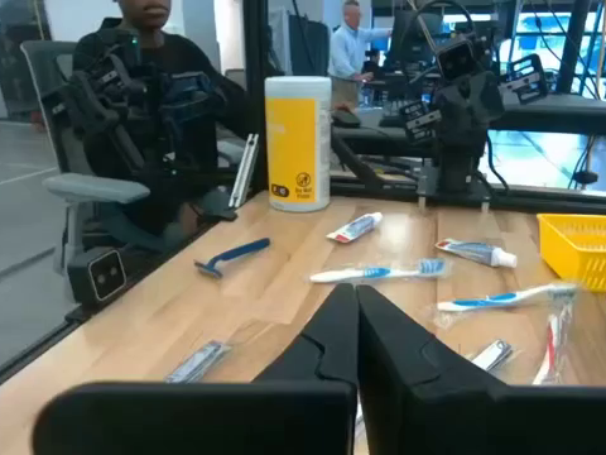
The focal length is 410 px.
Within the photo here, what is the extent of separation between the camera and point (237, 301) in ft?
1.448

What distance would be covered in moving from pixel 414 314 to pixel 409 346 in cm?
36.3

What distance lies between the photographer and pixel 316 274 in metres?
0.481

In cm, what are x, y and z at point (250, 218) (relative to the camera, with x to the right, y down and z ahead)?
(-8.4, -1.5, 67.2)

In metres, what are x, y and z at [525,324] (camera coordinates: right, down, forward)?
(0.221, 0.095, 0.393)

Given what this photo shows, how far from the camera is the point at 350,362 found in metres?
0.066

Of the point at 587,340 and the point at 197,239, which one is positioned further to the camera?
the point at 197,239

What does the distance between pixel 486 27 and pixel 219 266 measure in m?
0.501

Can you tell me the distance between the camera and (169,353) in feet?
1.194

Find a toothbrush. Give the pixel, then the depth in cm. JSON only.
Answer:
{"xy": [375, 271], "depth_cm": 48.2}

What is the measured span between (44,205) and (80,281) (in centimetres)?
310.2

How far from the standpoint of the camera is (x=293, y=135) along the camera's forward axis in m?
0.644

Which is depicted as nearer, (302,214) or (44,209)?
(302,214)

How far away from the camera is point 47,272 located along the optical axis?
2.122m

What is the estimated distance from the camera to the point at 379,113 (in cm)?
128.9

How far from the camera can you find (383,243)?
575mm

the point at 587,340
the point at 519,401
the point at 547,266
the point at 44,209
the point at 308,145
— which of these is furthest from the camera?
the point at 44,209

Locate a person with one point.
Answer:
(154, 77)

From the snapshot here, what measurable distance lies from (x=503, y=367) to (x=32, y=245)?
2710mm
